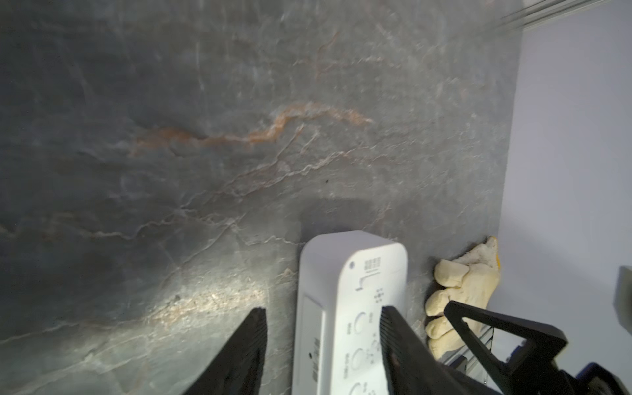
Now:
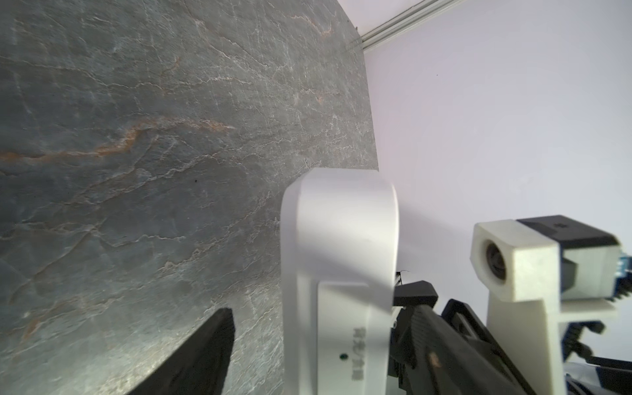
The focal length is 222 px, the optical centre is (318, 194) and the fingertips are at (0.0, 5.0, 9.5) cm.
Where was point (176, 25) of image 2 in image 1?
out of view
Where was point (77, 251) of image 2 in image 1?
[218, 245]
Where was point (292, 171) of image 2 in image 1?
[416, 180]
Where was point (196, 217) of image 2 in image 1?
[319, 222]
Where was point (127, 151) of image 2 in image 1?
[274, 140]
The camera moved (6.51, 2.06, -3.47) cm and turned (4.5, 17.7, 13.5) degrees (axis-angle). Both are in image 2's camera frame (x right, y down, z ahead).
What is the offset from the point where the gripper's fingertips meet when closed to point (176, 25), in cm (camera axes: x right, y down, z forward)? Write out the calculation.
Same point in image 1: out of view, so can't triangulate
Depth ≈ 20.9 cm
Right of the camera ≈ -13.4 cm
Down from the camera ≈ -15.0 cm
From the fingertips = (right, down, depth) - fingertips = (-13.4, -15.0, 20.9) - (0.0, 5.0, 9.5) = (-13.4, -20.0, 11.4) cm
Between the fingers? no
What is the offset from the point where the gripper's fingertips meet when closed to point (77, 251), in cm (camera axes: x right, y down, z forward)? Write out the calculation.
Same point in image 1: (218, 245)
Lens distortion: small
Corrected for the turn = (218, 245) rotated by (-4.5, -17.7, -13.5) degrees = (137, 314)
Parallax in y = 314 - 251 = 63 px
Pixels from centre = 314 - 194 = 120 px
Depth = (focal length · move down - pixels from centre · move ahead) / parallax = (222 · 2.06 - 120 · (-3.47)) / 63 = (457.32 - (-416.4)) / 63 = 873.72 / 63 = 13.9 cm
Right of the camera ≈ -15.1 cm
Down from the camera ≈ 3.3 cm
From the fingertips = (right, down, depth) - fingertips = (-15.1, 3.3, 13.9) - (0.0, 5.0, 9.5) = (-15.1, -1.7, 4.4) cm
Between the fingers? no
